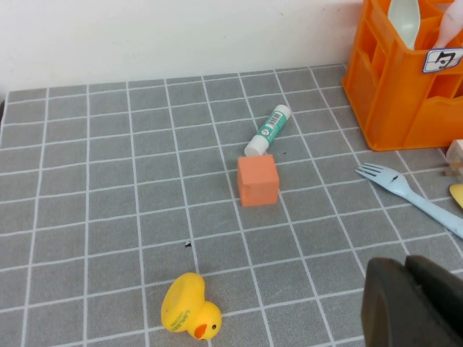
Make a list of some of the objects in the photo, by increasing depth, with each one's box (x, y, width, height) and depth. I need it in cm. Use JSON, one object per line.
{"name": "yellow plastic object", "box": [161, 273, 60, 67], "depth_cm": 33.7}
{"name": "orange block", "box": [237, 155, 42, 52], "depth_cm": 42.8}
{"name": "white plastic utensil", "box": [433, 0, 30, 48], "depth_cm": 43.6}
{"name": "white plastic utensil", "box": [388, 0, 32, 50], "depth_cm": 44.5}
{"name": "orange plastic holder", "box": [342, 0, 121, 150], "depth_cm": 45.0}
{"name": "yellow plastic object", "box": [450, 184, 13, 24], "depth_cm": 45.9}
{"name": "white plastic utensil", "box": [356, 163, 107, 76], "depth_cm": 46.3}
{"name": "green glue stick", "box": [245, 105, 47, 52], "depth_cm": 48.6}

